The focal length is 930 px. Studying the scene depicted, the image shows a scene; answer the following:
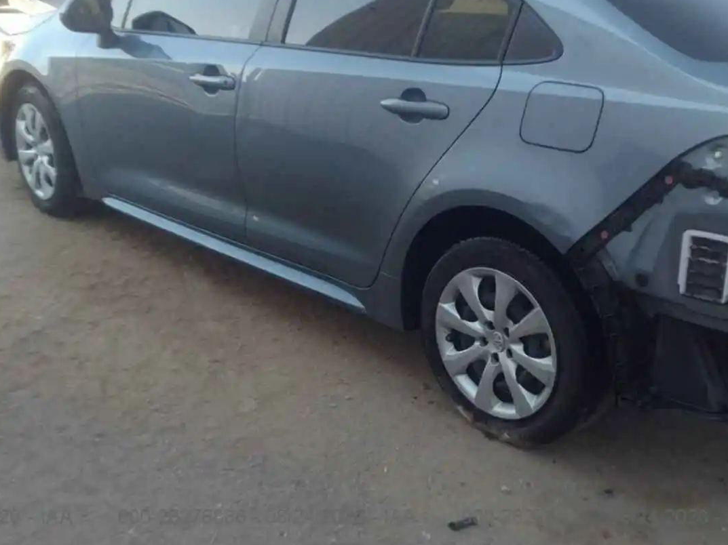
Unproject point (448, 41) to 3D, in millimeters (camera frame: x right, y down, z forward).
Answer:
(279, -759, 3031)

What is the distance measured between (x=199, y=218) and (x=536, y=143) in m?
1.78

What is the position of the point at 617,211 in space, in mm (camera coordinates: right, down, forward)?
(710, -172, 2557)

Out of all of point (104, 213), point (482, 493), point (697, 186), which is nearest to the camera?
point (697, 186)

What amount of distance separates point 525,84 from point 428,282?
764 mm

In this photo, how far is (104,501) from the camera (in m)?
2.87

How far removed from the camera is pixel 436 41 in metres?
3.06

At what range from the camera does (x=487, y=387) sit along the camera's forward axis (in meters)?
3.07

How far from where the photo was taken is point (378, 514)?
2781 millimetres

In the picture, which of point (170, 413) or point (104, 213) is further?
point (104, 213)

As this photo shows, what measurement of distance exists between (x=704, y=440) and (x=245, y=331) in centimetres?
189

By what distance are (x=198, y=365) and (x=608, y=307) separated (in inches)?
67.8

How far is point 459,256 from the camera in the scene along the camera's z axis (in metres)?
3.02

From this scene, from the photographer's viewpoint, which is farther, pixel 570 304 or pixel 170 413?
pixel 170 413

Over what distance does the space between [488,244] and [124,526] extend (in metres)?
1.37

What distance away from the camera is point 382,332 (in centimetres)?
396

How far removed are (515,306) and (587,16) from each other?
91 cm

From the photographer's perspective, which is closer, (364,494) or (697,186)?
(697,186)

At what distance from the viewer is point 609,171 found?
2.56m

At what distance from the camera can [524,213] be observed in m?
2.75

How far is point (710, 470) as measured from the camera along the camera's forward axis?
9.73ft

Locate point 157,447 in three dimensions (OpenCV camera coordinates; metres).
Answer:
(-0.67, 0.58, 3.14)

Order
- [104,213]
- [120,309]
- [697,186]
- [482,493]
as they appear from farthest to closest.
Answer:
[104,213], [120,309], [482,493], [697,186]
